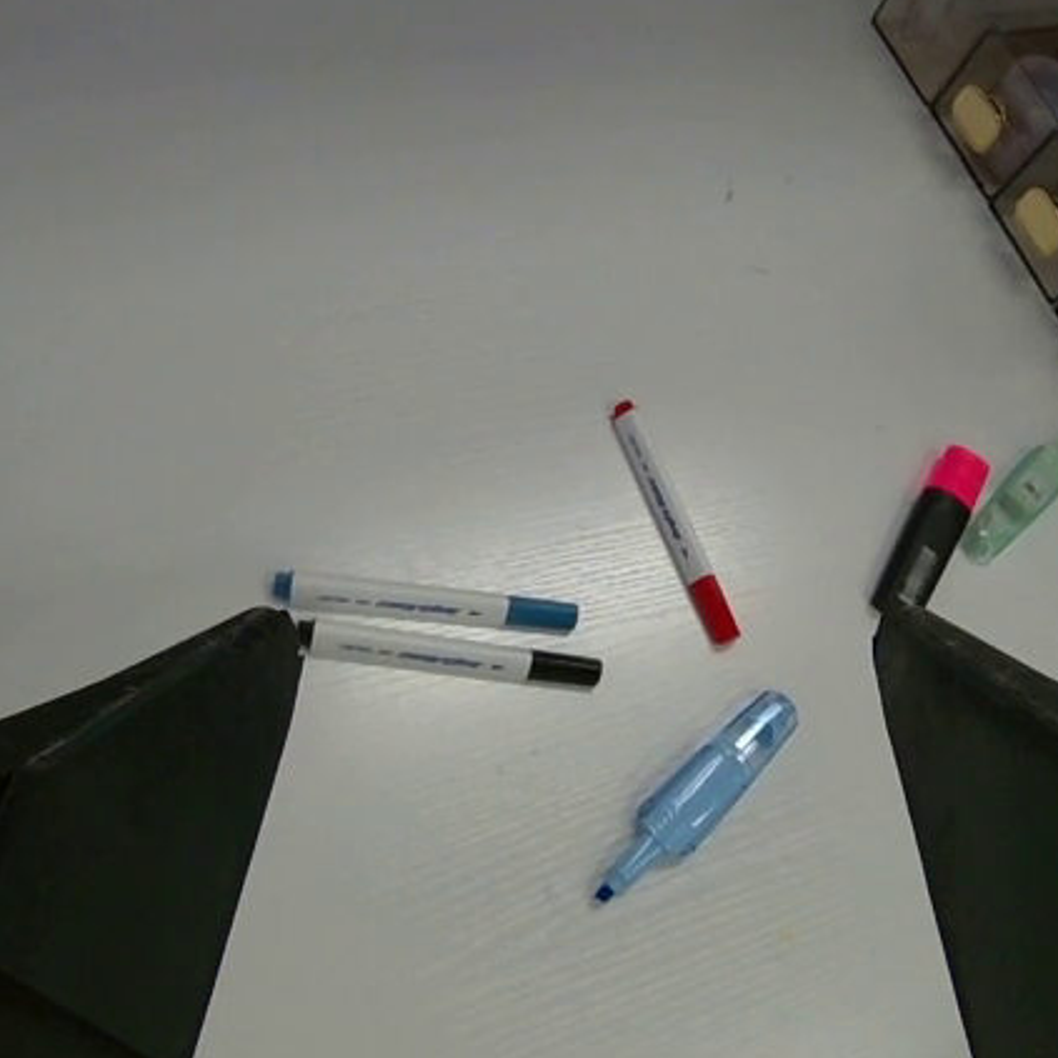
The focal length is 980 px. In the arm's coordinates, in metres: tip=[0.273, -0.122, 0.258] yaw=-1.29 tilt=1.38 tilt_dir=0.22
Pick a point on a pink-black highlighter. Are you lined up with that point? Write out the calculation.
Pink-black highlighter: pixel (941, 516)
Going straight down, the gripper lands at: (414, 860)
Gap right in the picture ≈ 0.239 m
Gap up in the picture ≈ 0.167 m
Picture right, in the arm's axes = (cos(yaw), sin(yaw)) = (cos(-1.29), sin(-1.29)) = (0.277, -0.961)
Picture up, in the arm's axes = (-sin(yaw), cos(yaw)) = (0.961, 0.277)
Move = gap right * picture right + gap up * picture up = 0.239 * (0.277, -0.961) + 0.167 * (0.961, 0.277) = (0.227, -0.183) m
Target = tip + move = (0.273, -0.122) + (0.227, -0.183) = (0.500, -0.305) m
Distance to move = sqrt(0.227^2 + (-0.183)^2) = 0.292 m
Lined up (within 0.02 m)? 0.292 >= 0.02, so no
